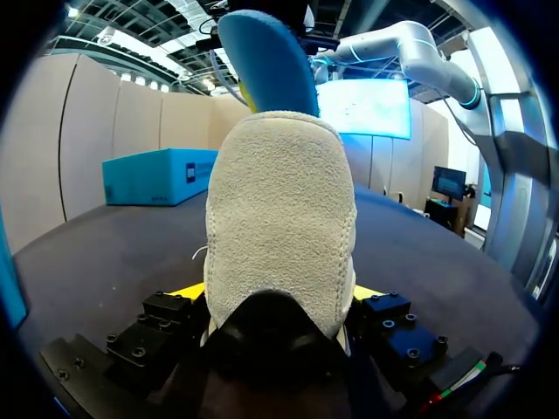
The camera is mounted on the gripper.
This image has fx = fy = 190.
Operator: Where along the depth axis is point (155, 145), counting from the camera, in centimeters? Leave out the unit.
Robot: 187.1
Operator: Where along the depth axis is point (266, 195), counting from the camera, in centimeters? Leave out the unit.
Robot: 8.0
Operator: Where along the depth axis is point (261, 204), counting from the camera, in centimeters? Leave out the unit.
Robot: 8.0
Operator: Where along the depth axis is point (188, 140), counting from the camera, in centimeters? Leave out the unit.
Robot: 223.8
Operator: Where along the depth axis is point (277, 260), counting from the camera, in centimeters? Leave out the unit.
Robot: 7.7
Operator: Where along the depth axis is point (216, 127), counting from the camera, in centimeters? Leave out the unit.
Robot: 240.5
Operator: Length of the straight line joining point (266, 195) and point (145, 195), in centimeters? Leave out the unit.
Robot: 45.9
